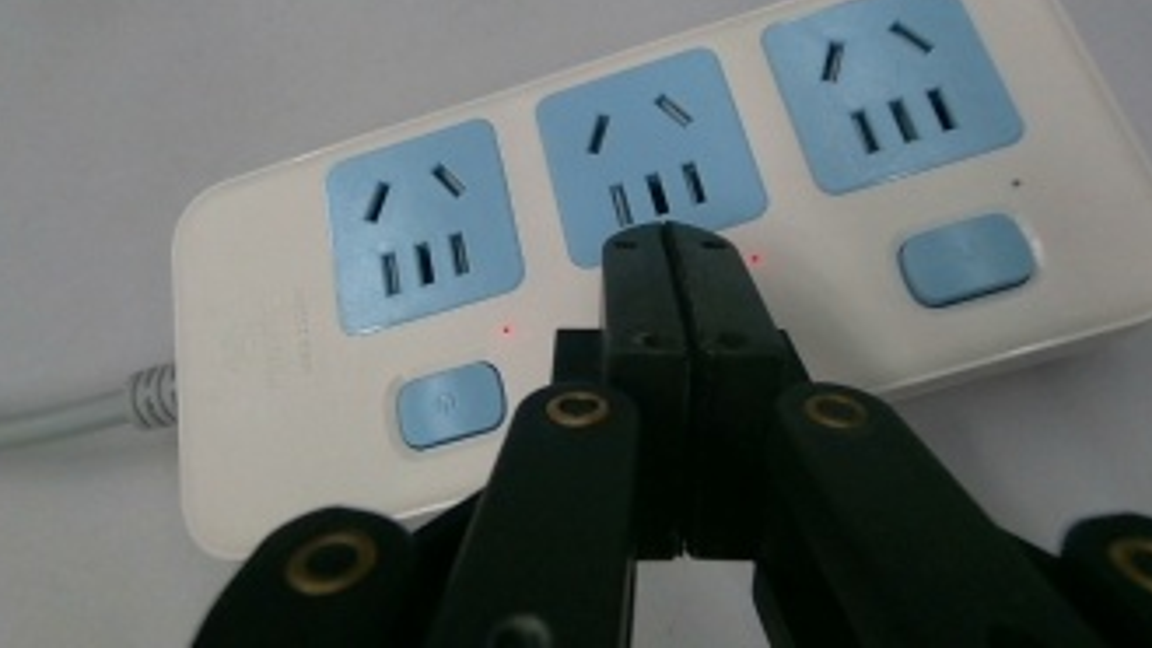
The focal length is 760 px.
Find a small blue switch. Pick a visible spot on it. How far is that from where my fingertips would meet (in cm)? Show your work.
Where the fingertips would meet: pixel (643, 271), depth ~ 11.2 cm
Small blue switch: pixel (968, 260), depth ~ 11.5 cm
Forward = object depth - fingertip depth = 11.5 - 11.2 = 0.3 cm
Right of the fingertips ~ 5.0 cm
Down from the fingertips ~ -0.1 cm
Straight-line distance = sqrt(forward**2 + right**2 + down**2) = sqrt(0.3**2 + 5.0**2 + (-0.1)**2) = 5.0 cm
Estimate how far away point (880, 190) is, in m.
0.12
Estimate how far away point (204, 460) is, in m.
0.13
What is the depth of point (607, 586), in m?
0.05
